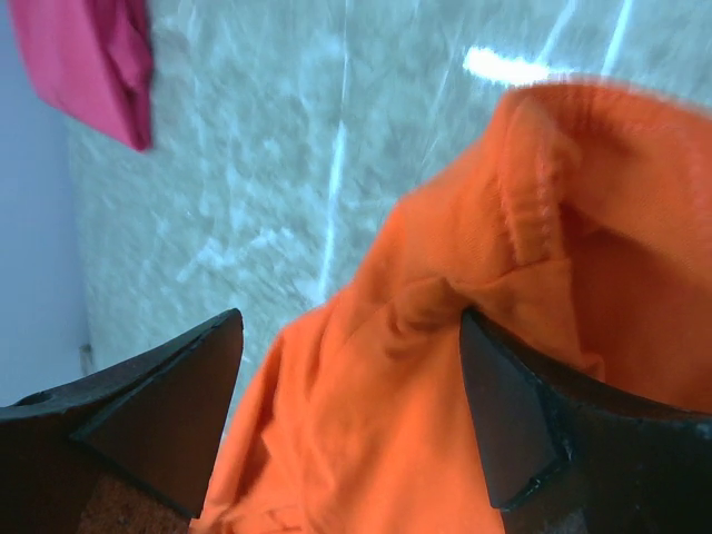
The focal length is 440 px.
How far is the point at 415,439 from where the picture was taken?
165 mm

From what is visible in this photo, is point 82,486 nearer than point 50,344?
Yes

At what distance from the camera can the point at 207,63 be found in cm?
24.7

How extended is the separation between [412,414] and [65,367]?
2.540 feet

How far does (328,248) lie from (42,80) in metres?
0.35

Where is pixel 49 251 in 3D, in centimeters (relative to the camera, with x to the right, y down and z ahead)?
(-44.5, -1.8, 60.9)

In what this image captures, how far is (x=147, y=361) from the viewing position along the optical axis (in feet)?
0.32

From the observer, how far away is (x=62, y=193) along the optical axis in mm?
581

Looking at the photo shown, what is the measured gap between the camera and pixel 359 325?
0.17m

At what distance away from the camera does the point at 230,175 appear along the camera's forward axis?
0.832 ft

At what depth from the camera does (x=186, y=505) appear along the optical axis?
3.99 inches

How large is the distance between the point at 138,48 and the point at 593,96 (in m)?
0.29

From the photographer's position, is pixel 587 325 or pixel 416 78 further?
pixel 416 78

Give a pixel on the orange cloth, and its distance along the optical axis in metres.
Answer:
(445, 368), 0.155 metres

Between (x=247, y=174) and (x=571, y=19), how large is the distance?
175 mm

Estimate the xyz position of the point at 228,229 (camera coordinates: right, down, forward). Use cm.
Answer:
(-8.4, -2.2, 26.9)

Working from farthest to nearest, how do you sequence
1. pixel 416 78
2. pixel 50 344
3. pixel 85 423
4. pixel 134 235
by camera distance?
1. pixel 50 344
2. pixel 134 235
3. pixel 416 78
4. pixel 85 423

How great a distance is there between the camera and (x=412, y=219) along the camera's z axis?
0.472 ft
